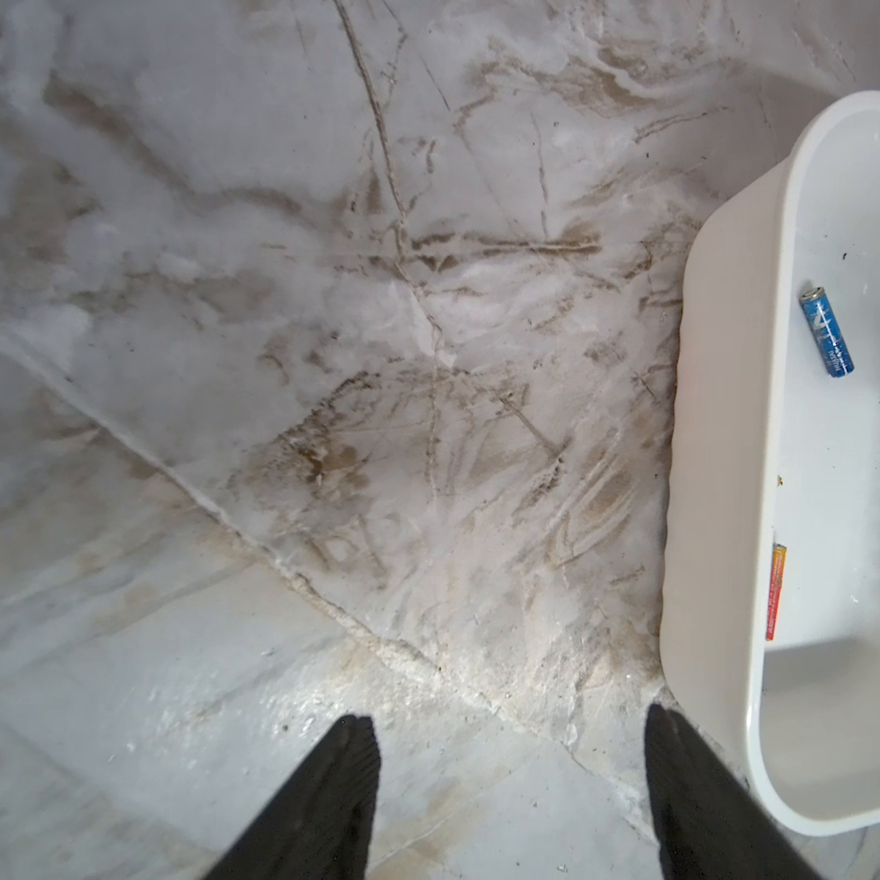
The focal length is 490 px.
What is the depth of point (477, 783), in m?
0.199
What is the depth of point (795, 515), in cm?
25.1
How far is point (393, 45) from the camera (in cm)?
17.5
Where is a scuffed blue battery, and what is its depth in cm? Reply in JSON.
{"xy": [816, 306], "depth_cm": 23.9}
